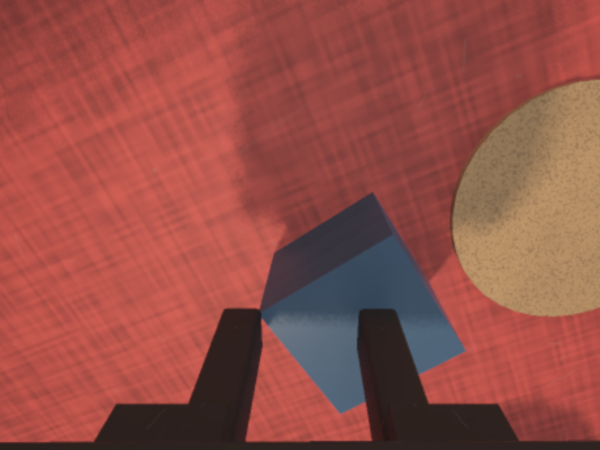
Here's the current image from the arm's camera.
Q: How far does the coaster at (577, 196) sit from the gripper fingertips?
A: 0.120 meters
Q: how far should the hand go to the side and up or down to be in front of the surface at (296, 54)
A: left: 0.005 meters / up: 0.078 meters
Q: Starting from the current fingertip position, how should the arm move in the gripper frame to reach the block?
A: right: 0.011 meters / up: 0.011 meters / forward: 0.007 meters
